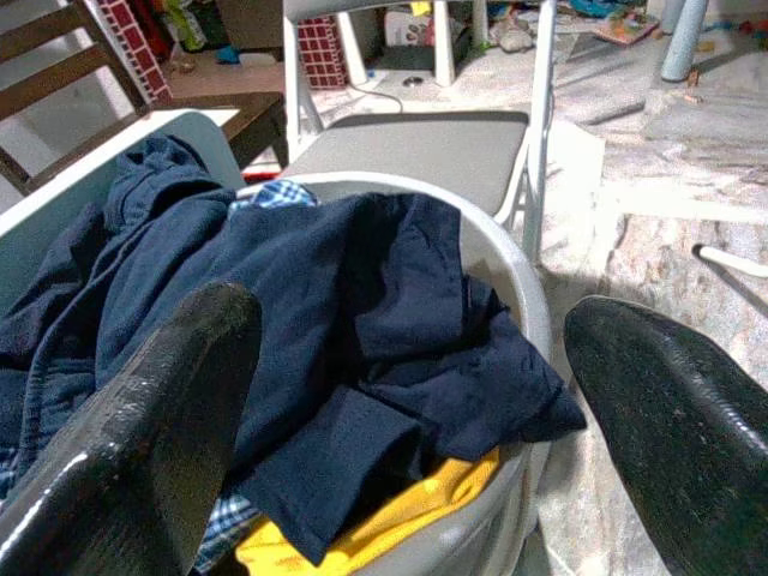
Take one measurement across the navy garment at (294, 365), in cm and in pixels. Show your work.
Physical size: about 12.4 cm
Opposite edges: (252, 503), (346, 198)
Size in the image = sqrt((346 - 252)^2 + (503 - 198)^2) = 319 px
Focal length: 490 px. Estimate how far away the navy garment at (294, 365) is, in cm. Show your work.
Depth = focal length * physical size / size in the image = 490 * 12.4 / 319 = 19.0 cm
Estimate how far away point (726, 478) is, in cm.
6.1
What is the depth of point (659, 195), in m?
1.17
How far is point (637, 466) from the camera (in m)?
0.08
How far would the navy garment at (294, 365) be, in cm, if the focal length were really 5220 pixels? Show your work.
Depth = focal length * physical size / size in the image = 5220 * 12.4 / 319 = 202.9 cm
